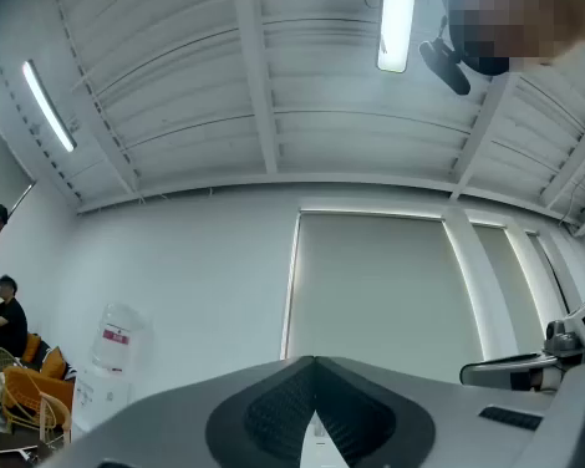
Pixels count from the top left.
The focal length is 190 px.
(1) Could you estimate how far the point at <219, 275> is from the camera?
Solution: Around 136.3 centimeters.
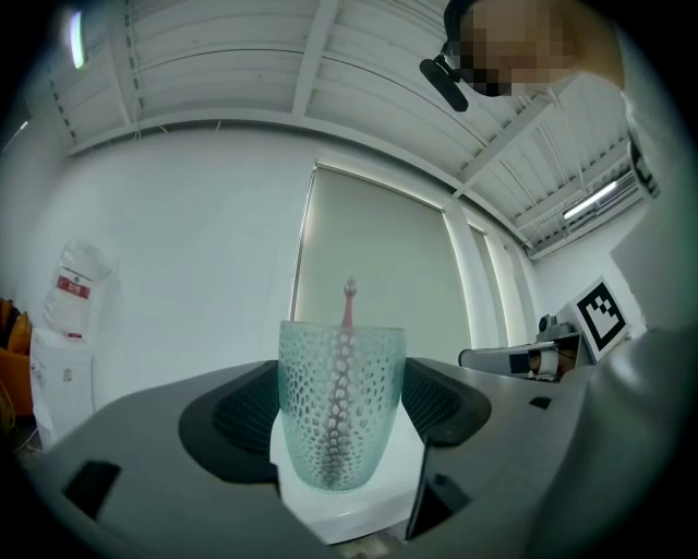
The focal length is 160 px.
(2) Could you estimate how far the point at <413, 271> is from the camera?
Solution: Around 126.3 centimeters.
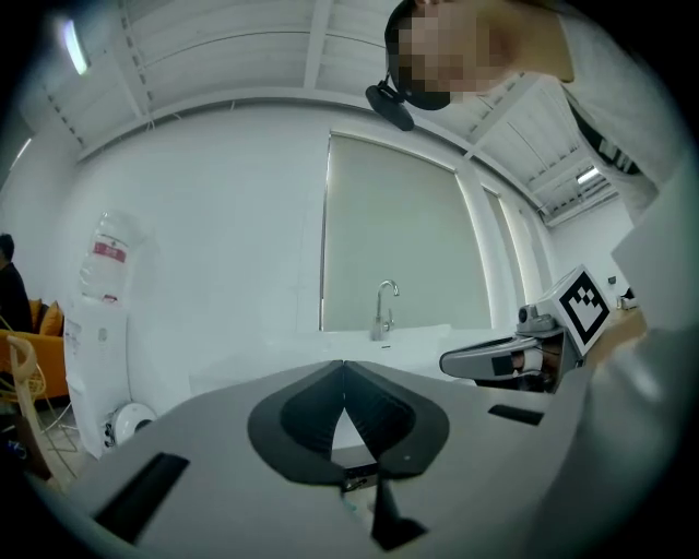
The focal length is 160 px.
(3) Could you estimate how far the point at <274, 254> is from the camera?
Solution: Around 71.9 centimeters.
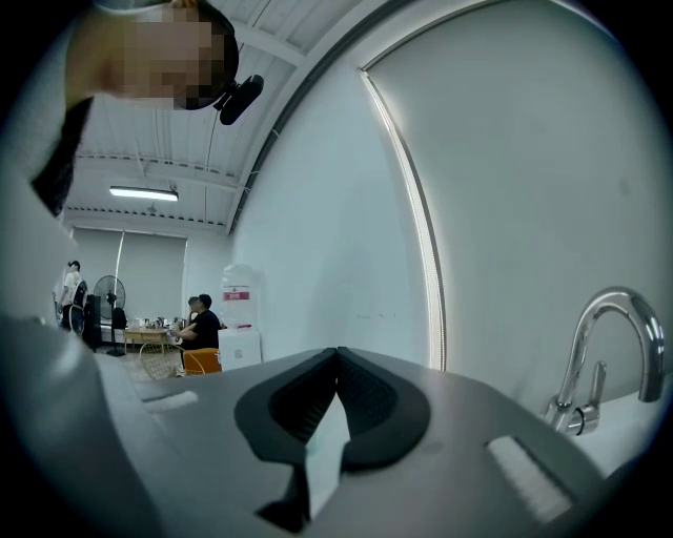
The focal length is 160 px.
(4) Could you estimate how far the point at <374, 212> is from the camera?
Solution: Around 38.5 centimeters.
